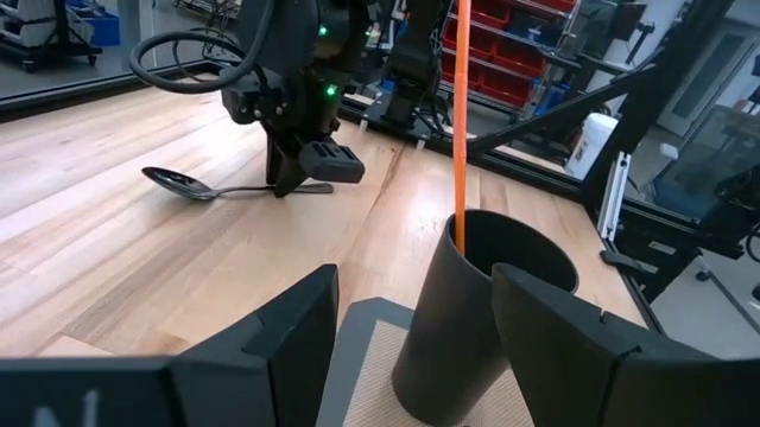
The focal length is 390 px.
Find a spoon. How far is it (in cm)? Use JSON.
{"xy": [188, 185], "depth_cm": 40.1}
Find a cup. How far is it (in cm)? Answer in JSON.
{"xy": [475, 311], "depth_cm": 20.0}
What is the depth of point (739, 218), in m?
0.681
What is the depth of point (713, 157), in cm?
325.3
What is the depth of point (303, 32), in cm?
27.0
